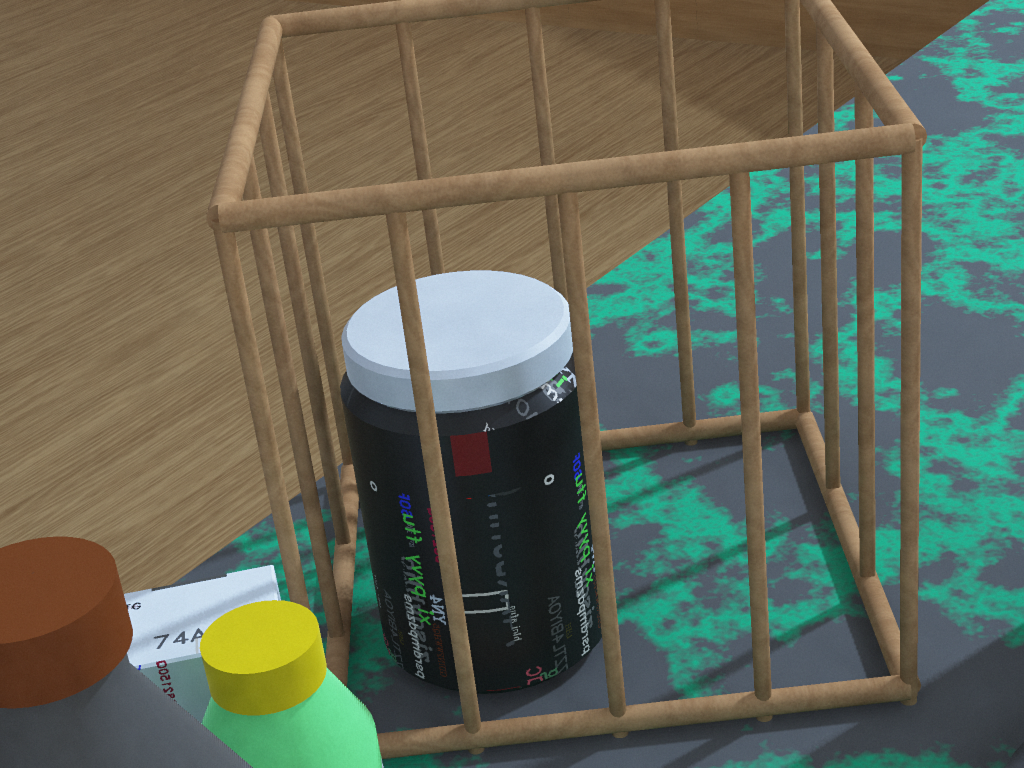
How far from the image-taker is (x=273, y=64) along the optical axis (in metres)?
0.58

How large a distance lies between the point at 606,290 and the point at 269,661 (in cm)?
45.1

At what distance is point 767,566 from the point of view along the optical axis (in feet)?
2.06

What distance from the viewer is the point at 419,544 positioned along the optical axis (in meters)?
0.55

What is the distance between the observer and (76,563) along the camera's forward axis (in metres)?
0.29

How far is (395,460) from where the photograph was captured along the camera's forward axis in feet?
1.76

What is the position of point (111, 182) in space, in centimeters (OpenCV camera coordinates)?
(-84.3, -42.4, 361.2)

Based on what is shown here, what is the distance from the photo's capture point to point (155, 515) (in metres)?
2.43

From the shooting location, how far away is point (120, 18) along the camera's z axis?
4715 millimetres

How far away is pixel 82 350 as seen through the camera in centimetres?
292.2

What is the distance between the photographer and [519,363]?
0.53 m

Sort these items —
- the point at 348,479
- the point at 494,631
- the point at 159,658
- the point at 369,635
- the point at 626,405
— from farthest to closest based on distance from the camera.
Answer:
1. the point at 626,405
2. the point at 348,479
3. the point at 369,635
4. the point at 494,631
5. the point at 159,658

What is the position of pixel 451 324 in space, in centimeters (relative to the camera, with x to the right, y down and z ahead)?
(-1.9, -1.9, 54.8)

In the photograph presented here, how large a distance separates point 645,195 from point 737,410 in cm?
255.0

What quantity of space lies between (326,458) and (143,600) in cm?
15.3

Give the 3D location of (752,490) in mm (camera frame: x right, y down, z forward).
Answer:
(72, 32, 512)

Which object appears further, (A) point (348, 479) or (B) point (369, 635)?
(A) point (348, 479)

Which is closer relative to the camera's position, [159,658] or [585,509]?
[159,658]

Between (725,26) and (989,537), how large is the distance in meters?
3.47

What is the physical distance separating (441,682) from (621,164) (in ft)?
0.67

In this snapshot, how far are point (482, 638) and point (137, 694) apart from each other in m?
0.28

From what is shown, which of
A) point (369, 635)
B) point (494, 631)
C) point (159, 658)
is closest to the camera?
point (159, 658)
